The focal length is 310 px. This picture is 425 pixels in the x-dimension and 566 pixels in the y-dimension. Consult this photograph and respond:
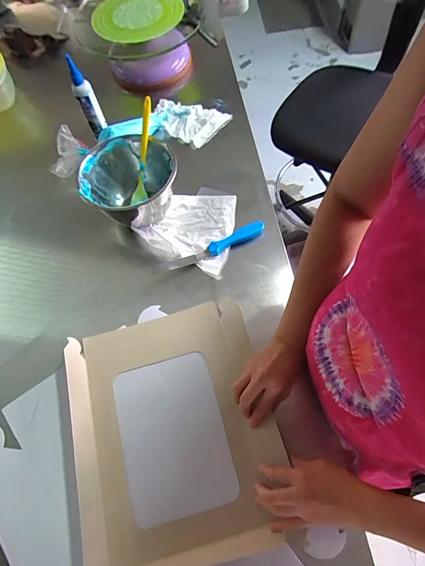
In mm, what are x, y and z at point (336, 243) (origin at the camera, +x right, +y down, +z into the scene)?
(158, -42, 390)

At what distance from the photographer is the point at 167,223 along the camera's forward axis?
2.080 feet

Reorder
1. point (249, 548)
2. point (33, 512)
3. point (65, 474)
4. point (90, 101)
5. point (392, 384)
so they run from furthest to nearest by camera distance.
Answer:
point (90, 101) > point (65, 474) > point (33, 512) > point (249, 548) > point (392, 384)

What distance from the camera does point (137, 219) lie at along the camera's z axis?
1.994 ft

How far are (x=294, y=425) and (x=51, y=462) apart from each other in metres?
0.38

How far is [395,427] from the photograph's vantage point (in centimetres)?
22.5

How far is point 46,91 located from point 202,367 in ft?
3.01

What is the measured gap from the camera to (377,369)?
25.3 cm

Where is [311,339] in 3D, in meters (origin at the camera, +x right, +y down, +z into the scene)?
(0.126, 0.075, 0.367)

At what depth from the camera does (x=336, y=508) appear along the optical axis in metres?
0.29

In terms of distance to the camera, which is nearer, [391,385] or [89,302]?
[391,385]

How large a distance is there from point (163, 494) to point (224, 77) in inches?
40.83

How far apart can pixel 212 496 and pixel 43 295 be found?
1.503ft

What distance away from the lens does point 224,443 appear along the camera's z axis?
1.429ft

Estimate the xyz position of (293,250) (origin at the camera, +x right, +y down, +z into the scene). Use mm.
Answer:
(396, -126, 1492)

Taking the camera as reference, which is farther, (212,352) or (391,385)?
(212,352)

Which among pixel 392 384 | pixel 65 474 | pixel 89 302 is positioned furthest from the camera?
pixel 89 302

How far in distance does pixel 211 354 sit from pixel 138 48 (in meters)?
0.70

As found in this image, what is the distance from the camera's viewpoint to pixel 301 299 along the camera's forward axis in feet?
1.36

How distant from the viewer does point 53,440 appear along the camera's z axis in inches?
18.00

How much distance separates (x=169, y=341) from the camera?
19.80 inches

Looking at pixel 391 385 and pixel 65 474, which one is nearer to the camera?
pixel 391 385

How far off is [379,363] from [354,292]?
0.218 ft
